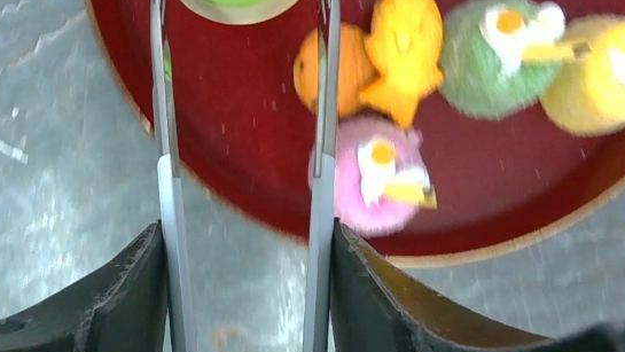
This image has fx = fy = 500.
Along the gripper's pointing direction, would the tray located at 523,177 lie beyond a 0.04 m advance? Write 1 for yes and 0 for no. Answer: 1
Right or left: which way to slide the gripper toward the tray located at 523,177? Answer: right
